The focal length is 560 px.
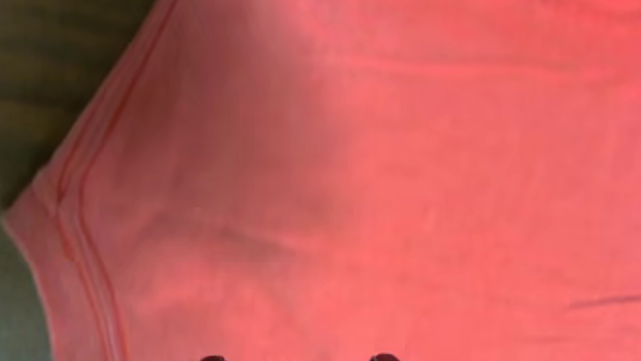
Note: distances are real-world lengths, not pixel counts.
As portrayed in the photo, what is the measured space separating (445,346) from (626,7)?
0.196 metres

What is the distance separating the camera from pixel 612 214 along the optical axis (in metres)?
0.270

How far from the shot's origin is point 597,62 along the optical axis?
0.276 metres

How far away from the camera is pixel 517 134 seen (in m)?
0.252

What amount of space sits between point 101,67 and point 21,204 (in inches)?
2.05

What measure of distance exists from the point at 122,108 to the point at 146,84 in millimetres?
12

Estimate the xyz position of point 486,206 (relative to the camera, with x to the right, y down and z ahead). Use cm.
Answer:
(7.1, 1.1, 24.2)

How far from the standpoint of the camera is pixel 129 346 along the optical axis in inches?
7.12

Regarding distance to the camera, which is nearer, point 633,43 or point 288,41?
point 288,41

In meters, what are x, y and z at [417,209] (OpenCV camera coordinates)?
(0.039, 0.012, 0.229)

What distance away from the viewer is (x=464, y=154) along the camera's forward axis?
0.788 feet

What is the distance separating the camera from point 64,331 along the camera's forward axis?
174mm

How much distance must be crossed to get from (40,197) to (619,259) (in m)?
0.254

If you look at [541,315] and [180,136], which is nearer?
[180,136]

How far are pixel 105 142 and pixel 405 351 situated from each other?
13.8cm

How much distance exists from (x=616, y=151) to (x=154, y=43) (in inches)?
8.70

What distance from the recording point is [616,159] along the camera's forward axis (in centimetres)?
27.5

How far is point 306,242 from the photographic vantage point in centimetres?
20.9

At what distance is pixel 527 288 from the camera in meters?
0.247

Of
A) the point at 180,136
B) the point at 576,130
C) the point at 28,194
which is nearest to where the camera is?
the point at 28,194

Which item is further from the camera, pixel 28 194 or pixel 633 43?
pixel 633 43

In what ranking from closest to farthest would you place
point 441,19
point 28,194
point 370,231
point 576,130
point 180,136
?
point 28,194 → point 180,136 → point 370,231 → point 441,19 → point 576,130

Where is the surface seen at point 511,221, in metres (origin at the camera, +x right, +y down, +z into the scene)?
(0.084, 0.018, 0.247)
